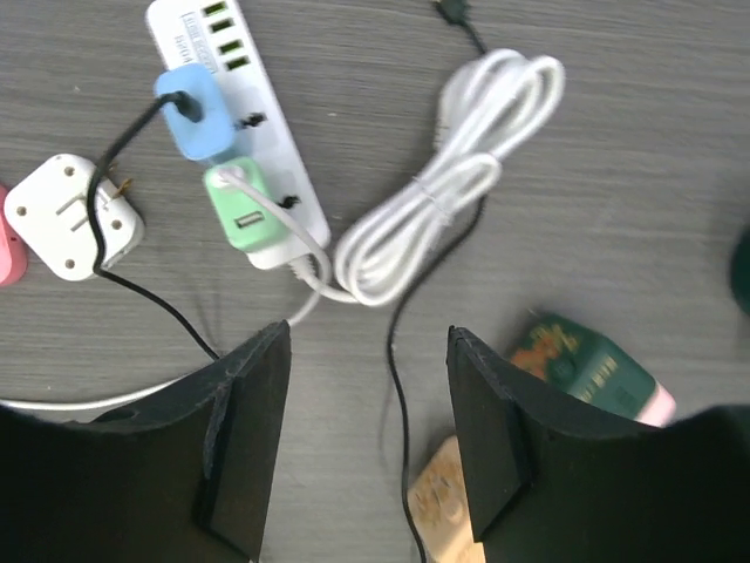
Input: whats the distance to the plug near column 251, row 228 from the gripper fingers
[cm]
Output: Roughly 9.5 cm
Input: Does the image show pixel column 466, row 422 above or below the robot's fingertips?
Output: Below
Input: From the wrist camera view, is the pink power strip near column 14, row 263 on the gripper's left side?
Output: Yes
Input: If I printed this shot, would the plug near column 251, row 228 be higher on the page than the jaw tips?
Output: Yes
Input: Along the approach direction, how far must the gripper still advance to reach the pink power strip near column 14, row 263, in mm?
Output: Roughly 96 mm
